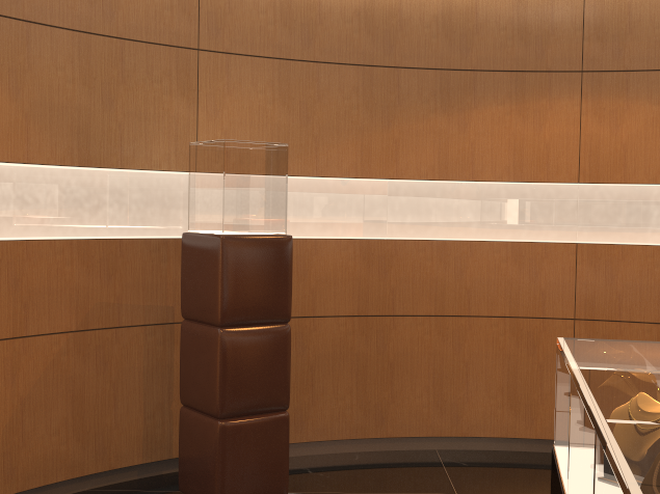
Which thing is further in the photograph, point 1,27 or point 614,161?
point 614,161

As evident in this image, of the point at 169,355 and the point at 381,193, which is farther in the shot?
the point at 381,193

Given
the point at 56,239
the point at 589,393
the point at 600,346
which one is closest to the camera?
the point at 589,393

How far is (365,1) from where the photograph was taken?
19.9ft

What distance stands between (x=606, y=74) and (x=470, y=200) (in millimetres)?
1227

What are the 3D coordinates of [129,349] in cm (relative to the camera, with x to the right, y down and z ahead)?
(-117, 60, 543)

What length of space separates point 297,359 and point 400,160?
149 centimetres

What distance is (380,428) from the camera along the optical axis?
622cm

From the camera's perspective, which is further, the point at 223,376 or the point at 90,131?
the point at 90,131

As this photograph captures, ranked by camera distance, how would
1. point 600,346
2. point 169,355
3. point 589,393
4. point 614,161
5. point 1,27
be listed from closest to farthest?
1. point 589,393
2. point 600,346
3. point 1,27
4. point 169,355
5. point 614,161

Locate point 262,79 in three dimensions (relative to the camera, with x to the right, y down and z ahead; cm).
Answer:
(-43, -106, 584)

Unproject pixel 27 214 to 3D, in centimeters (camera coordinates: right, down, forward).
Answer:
(-160, -17, 492)

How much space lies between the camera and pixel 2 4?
15.6ft

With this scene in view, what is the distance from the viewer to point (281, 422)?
5.07m

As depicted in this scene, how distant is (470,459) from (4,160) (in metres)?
3.46

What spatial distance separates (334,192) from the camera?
239 inches

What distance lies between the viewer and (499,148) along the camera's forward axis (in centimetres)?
620

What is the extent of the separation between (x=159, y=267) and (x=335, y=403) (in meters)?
1.52

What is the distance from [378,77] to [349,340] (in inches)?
69.5

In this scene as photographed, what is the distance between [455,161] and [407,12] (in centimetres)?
104

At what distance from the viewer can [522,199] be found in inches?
244

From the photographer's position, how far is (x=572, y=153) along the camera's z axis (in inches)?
242

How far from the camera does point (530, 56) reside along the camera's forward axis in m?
6.16
